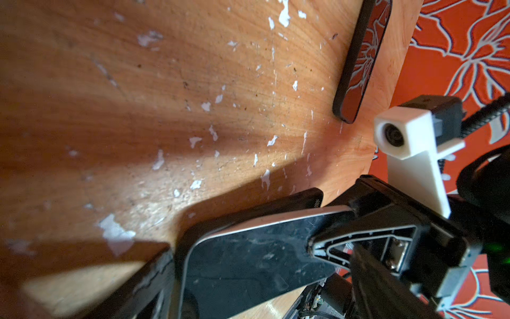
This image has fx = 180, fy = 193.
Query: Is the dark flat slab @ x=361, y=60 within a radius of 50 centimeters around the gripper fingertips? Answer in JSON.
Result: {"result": true}
